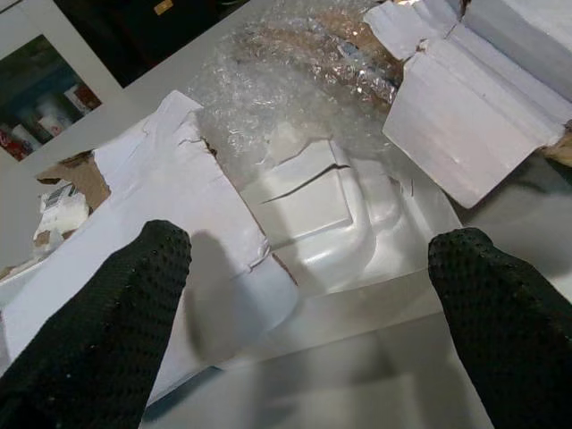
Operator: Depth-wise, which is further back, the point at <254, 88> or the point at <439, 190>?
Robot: The point at <254, 88>.
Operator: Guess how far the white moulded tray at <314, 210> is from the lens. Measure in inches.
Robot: 6.1 in.
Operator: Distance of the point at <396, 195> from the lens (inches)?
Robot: 6.0 in.
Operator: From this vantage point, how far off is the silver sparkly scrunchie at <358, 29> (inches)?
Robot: No silver sparkly scrunchie in this image.
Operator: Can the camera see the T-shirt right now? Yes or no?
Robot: No.
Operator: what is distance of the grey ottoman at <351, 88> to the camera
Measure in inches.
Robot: Not found.
